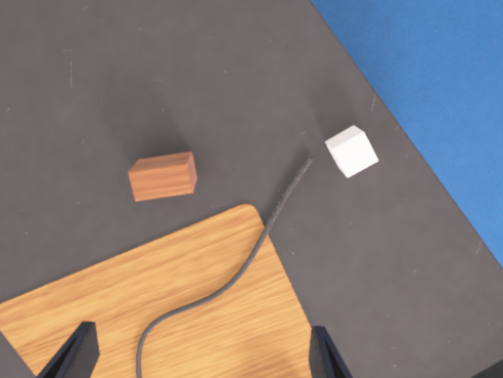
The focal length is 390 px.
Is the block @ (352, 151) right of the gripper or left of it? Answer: right
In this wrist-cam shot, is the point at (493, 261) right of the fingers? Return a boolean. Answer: true
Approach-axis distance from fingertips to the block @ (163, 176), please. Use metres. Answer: 0.240 metres
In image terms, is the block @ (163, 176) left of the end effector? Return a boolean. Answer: true
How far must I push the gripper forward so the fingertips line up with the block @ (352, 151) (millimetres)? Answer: 257 millimetres
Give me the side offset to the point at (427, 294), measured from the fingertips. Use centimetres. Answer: 22.3 centimetres to the right
